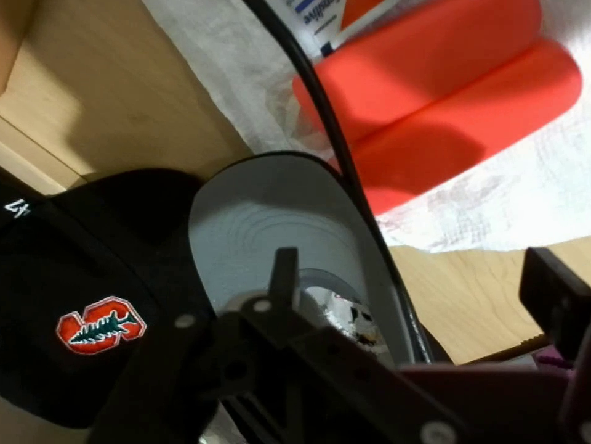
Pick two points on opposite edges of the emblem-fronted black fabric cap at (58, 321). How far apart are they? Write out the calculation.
True span ≈ 15.0 cm
Endpoints: (44, 418), (78, 188)
Span in the image = √((78 - 44)² + (418 - 188)²) = 232 px
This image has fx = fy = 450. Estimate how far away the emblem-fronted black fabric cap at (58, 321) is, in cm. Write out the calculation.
Distance from the camera = focal length · true span / span in the image = 450 · 15.0 / 232 = 29.1 cm
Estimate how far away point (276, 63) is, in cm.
22.1
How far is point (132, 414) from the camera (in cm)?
8.2
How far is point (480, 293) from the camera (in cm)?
30.2
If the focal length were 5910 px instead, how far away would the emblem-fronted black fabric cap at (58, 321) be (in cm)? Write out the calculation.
Distance from the camera = focal length · true span / span in the image = 5910 · 15.0 / 232 = 382.1 cm
